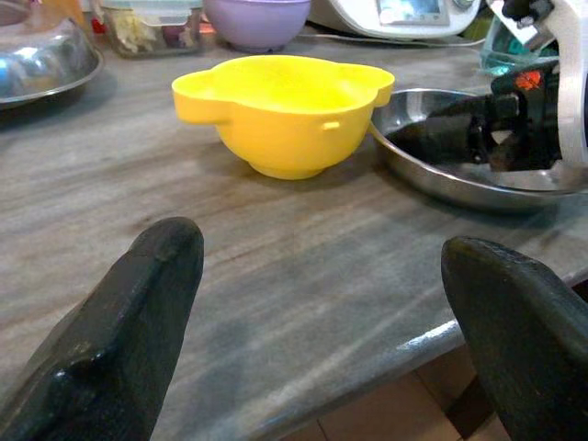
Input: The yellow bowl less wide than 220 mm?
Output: yep
